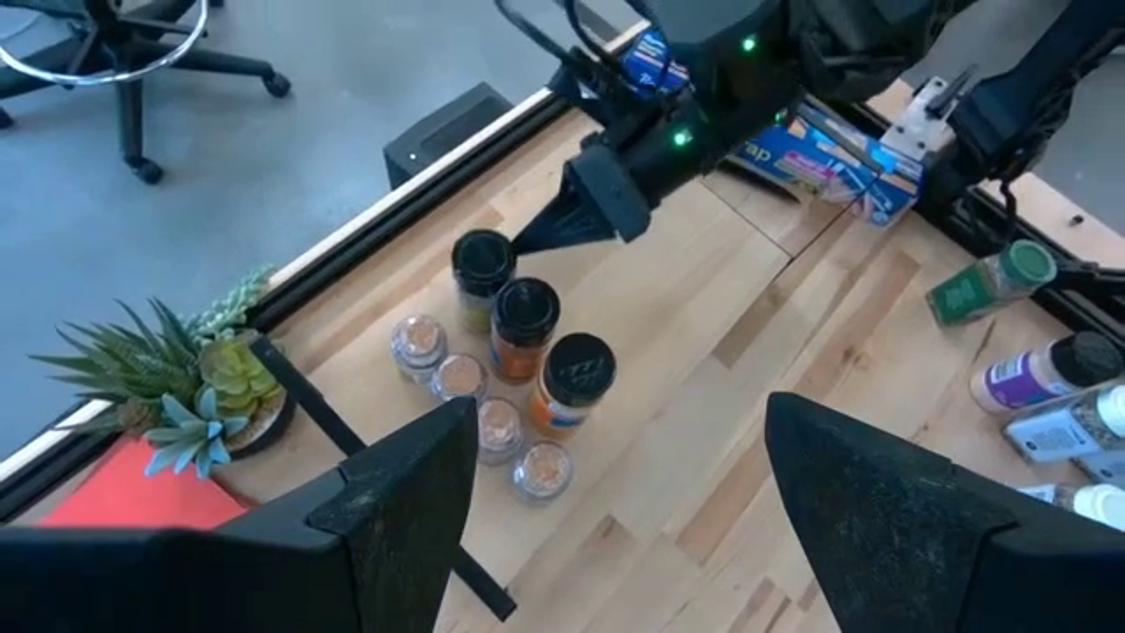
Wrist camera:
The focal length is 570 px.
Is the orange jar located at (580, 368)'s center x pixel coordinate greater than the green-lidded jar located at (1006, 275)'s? no
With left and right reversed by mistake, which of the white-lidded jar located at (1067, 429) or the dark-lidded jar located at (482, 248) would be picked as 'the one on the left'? the white-lidded jar
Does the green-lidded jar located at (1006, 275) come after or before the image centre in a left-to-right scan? after
